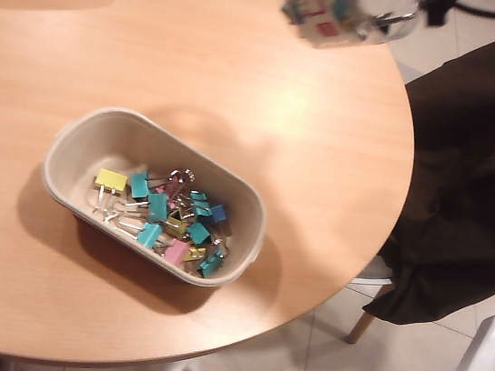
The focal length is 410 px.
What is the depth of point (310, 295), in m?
0.404
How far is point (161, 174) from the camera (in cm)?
39.9
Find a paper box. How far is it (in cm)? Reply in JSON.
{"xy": [70, 146], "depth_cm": 34.8}
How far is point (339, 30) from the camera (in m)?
0.295
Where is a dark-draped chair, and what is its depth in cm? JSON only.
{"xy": [452, 181], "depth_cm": 75.4}
